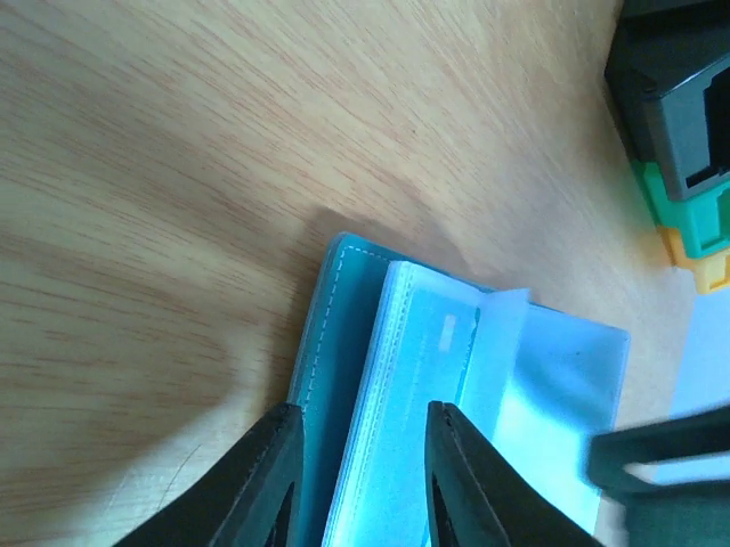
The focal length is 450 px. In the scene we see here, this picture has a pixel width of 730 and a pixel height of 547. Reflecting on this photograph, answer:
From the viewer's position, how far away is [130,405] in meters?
0.085

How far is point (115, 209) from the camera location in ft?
0.257

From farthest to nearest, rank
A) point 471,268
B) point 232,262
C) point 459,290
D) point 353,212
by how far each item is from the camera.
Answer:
point 471,268 > point 459,290 > point 353,212 > point 232,262

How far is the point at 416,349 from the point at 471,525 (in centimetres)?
6.7

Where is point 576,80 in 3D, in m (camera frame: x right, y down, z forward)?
(0.105, -0.093, 0.216)

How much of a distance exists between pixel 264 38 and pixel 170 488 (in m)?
0.098

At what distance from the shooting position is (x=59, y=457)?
0.078m

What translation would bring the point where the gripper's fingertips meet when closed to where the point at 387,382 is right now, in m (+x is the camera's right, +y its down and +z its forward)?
(0.006, -0.003, 0.028)

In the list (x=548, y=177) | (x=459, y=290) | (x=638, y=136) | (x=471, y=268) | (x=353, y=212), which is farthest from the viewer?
(x=638, y=136)

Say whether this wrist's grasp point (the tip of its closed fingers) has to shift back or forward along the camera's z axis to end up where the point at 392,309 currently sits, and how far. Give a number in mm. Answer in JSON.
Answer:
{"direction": "forward", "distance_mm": 24}

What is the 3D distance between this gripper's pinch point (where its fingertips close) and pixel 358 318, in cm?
3.2

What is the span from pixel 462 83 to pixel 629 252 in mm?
258

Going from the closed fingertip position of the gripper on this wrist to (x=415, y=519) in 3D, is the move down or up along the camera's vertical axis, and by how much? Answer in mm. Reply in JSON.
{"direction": "down", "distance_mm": 47}

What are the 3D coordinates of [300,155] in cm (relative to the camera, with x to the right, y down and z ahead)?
(-1.4, -2.7, 10.6)

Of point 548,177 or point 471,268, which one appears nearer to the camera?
point 471,268

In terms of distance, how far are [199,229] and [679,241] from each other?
0.460m

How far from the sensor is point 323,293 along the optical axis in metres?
0.109

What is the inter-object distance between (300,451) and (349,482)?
0.031 metres

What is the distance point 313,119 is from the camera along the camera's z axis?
106mm

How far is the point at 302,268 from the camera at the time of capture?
0.364ft

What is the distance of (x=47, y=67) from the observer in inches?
2.70

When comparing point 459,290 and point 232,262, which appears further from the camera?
point 459,290

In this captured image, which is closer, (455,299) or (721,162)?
(455,299)

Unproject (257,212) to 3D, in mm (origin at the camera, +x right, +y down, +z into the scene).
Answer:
(-23, -13, 99)

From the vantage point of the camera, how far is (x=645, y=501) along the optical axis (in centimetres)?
10.9

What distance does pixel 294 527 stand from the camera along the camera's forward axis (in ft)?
0.305

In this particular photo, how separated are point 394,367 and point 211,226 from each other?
0.207 feet
